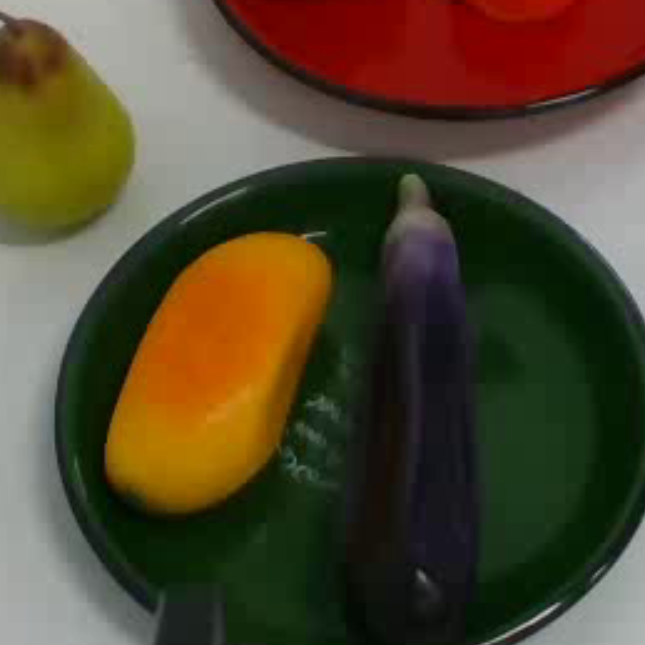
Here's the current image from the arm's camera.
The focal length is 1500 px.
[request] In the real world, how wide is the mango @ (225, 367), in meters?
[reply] 0.059 m.
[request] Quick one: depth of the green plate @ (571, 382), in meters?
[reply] 0.575 m.
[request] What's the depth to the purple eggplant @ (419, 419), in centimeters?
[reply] 52.5 cm.
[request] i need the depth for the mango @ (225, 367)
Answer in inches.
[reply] 21.1 in.
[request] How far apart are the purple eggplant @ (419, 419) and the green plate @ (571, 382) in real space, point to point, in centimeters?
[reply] 8.0 cm.
